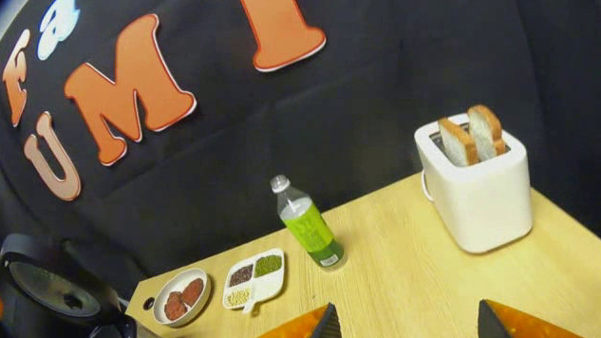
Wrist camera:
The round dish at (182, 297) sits 66.5 centimeters from the camera.
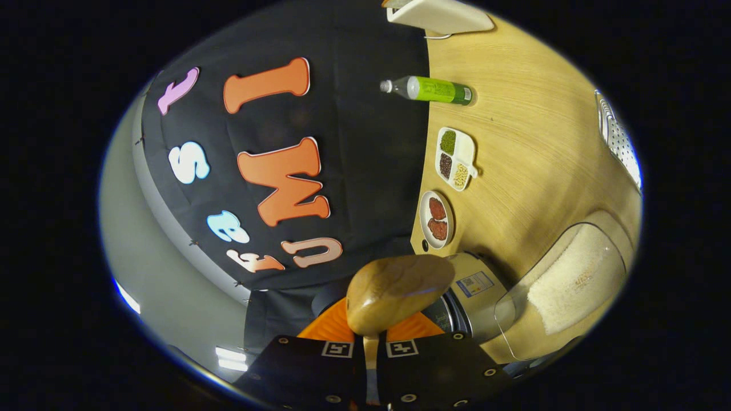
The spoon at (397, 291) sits 7.0 centimeters from the camera.
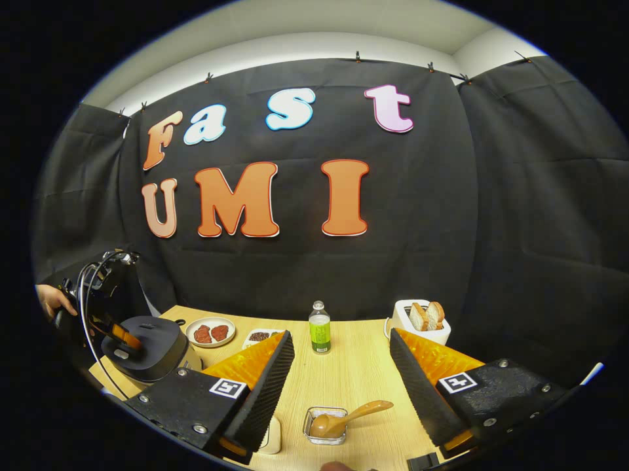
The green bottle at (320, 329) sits 53.2 centimeters from the camera.
